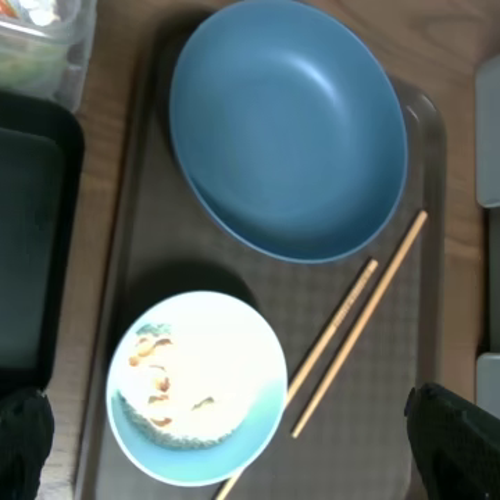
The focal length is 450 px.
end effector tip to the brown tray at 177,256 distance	9.7 inches
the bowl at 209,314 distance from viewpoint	12.4 inches
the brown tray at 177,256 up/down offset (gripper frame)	3.1 inches down
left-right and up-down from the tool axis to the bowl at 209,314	0.5 inches to the left; 4.1 inches down
